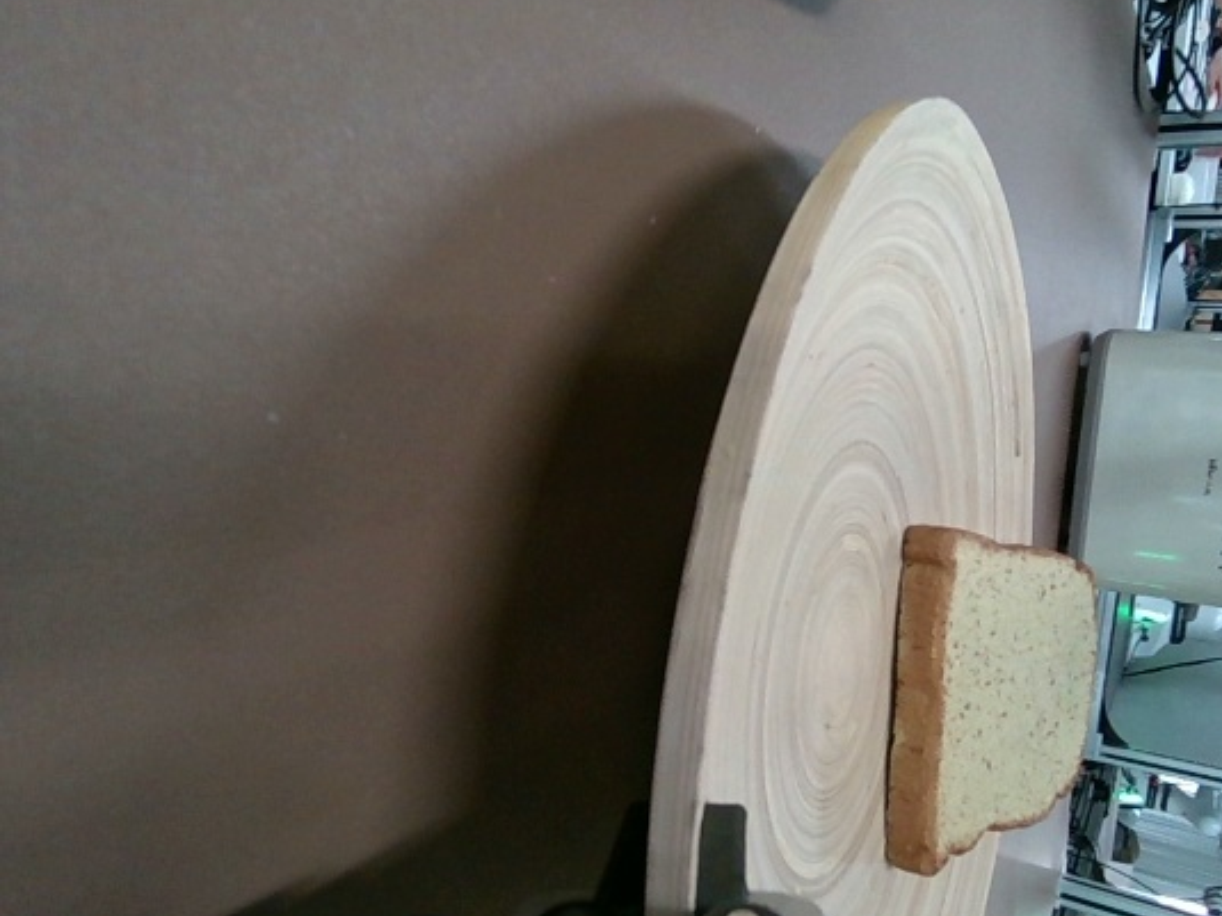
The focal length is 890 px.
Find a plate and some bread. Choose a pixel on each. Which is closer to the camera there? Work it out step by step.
Plate: pixel (880, 487), depth ≈ 27.2 cm
Bread: pixel (990, 695), depth ≈ 32.3 cm
Depths: 27.2 < 32.3
Answer: plate
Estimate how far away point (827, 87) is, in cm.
24.9
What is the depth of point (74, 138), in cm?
8.9
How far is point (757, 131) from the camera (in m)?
0.21
